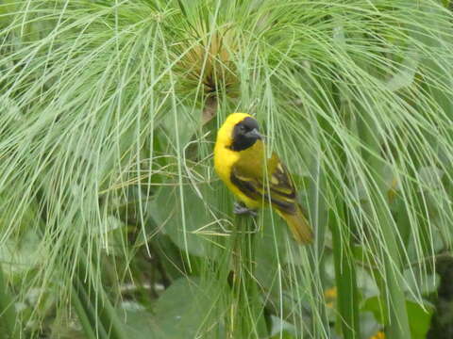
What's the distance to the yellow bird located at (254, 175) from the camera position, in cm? ~115.6 centimeters
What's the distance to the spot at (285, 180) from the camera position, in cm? ~112.8 centimeters
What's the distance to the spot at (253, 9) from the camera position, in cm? ~108.9 centimeters
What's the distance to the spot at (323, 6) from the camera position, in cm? ~109.9 centimeters
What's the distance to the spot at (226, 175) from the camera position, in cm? ~113.4 centimeters
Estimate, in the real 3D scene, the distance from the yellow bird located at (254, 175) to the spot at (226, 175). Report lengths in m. ~0.033 meters
